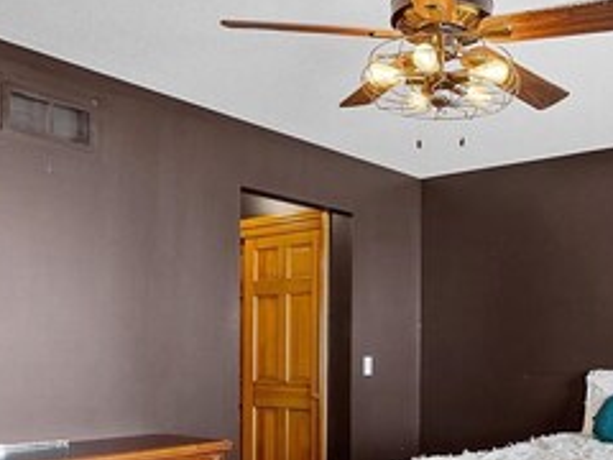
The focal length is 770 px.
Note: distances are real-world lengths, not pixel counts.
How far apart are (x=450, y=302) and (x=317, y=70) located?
2284 mm

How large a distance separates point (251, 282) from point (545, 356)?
2107 mm

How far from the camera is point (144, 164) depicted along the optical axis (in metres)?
3.92

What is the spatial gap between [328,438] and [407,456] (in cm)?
67

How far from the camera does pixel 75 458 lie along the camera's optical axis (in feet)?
9.54

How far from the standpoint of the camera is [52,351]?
3.47 m

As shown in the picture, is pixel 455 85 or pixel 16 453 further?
pixel 16 453

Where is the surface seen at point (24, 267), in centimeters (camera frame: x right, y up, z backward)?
(-115, -18, -344)

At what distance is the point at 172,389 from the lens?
387 centimetres

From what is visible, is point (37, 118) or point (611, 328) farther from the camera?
point (611, 328)

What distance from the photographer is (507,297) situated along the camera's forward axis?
502 centimetres

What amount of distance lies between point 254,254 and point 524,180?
1.94m

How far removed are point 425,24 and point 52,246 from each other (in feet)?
6.50

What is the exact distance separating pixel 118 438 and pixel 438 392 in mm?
2462

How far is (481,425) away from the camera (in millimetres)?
5022

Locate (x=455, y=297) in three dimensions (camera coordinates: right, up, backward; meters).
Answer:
(1.05, -0.47, -5.28)

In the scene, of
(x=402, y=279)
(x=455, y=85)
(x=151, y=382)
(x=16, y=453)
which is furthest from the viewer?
(x=402, y=279)

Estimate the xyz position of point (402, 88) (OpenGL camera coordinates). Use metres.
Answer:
(0.33, 0.46, -2.67)

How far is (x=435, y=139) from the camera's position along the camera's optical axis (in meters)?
4.62

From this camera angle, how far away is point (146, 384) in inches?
149

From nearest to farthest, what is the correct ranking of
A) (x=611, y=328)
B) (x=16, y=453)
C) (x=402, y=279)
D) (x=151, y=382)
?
(x=16, y=453) < (x=151, y=382) < (x=611, y=328) < (x=402, y=279)

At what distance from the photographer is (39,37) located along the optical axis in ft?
11.2
